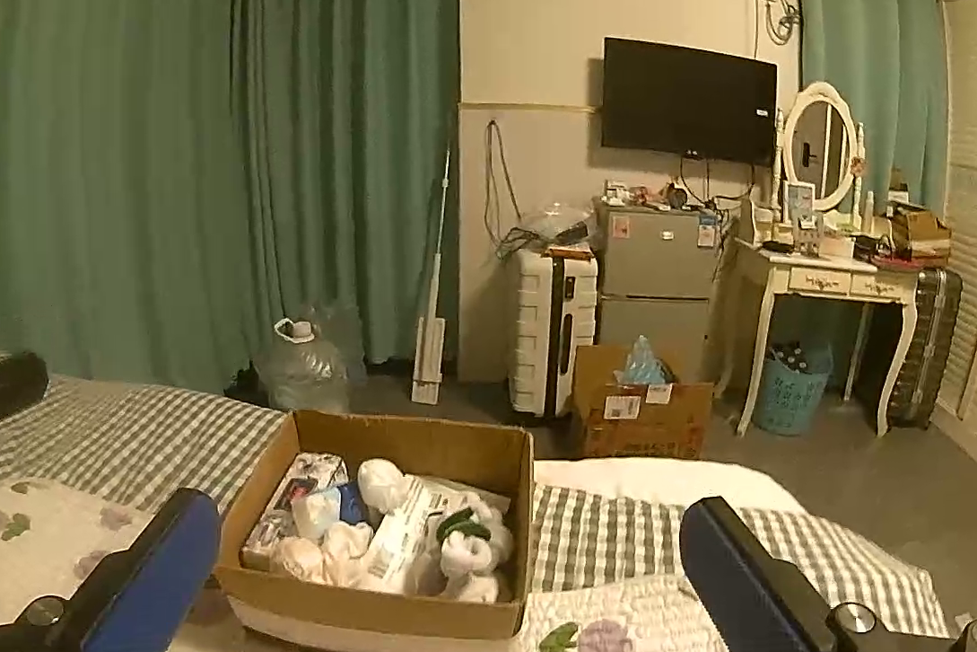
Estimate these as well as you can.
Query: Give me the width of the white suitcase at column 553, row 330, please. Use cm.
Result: 28.6cm
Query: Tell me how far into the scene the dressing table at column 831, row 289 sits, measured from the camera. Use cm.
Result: 163.7cm
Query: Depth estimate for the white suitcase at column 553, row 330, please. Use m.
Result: 1.839m
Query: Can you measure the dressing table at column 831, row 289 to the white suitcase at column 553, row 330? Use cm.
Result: 104.7cm
